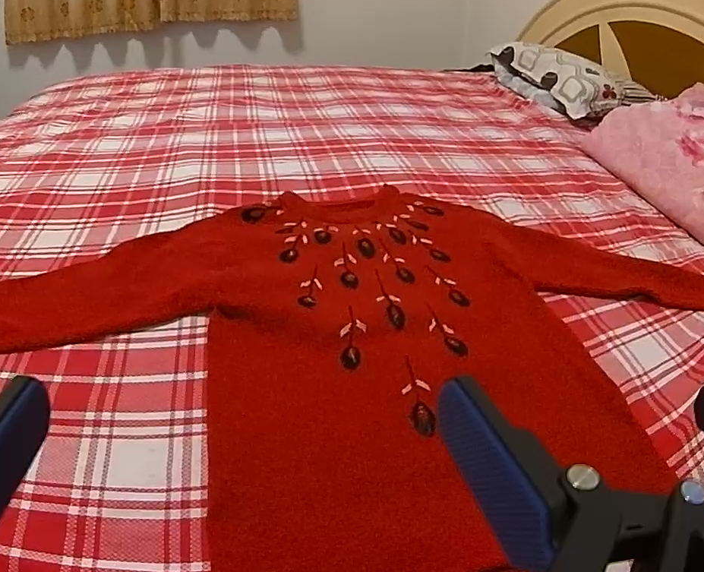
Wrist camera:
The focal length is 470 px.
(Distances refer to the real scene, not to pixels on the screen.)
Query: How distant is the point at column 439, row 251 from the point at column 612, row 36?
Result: about 133.4 centimeters
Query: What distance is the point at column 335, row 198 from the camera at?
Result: about 65.7 centimeters
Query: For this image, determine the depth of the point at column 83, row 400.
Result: about 32.3 centimeters
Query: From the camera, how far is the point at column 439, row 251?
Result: about 55.7 centimeters
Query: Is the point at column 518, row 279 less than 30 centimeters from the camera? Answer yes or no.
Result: no
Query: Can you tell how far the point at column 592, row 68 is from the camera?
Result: about 115.7 centimeters
